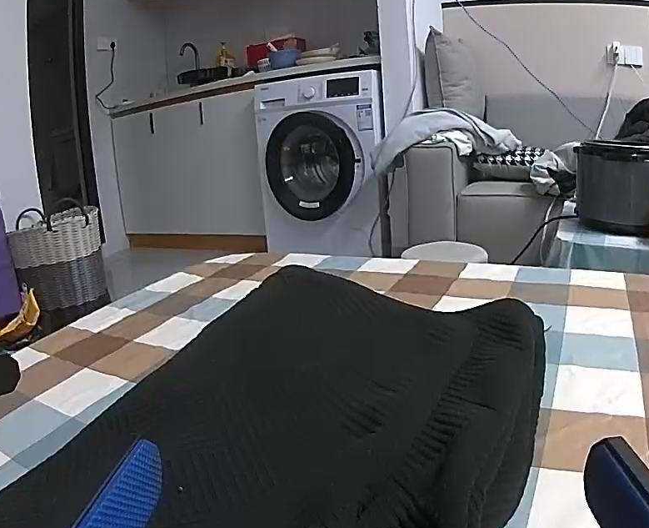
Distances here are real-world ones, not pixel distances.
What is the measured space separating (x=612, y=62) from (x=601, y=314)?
2349 millimetres

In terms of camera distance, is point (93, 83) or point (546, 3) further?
point (93, 83)

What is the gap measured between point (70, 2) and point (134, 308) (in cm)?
313.6

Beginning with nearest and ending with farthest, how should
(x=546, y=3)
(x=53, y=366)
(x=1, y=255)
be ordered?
(x=53, y=366) < (x=1, y=255) < (x=546, y=3)

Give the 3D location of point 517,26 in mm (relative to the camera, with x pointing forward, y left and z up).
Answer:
(2325, -978, 1266)

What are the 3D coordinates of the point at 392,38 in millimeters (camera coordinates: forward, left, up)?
(2184, -297, 1047)

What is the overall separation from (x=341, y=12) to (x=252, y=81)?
2.286 feet

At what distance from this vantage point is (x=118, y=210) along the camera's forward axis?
3390mm

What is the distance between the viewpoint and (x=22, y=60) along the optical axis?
185.7 cm

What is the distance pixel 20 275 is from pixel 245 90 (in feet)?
4.99

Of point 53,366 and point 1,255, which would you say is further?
point 1,255

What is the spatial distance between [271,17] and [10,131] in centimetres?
175.9

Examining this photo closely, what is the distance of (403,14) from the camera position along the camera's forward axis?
2126mm

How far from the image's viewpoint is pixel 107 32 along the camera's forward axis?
300.9 cm

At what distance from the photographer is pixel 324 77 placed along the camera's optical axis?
2305 mm

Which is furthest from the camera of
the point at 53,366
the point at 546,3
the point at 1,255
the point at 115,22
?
the point at 115,22

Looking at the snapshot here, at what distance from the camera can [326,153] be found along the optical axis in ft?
8.01

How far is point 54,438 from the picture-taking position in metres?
0.35

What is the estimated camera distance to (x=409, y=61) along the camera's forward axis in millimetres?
2187

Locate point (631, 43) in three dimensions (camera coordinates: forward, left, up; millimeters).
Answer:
(2095, -1533, 1173)

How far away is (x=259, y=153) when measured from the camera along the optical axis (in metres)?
2.59

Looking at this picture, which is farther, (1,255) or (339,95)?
(339,95)

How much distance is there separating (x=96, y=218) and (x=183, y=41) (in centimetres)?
198.1
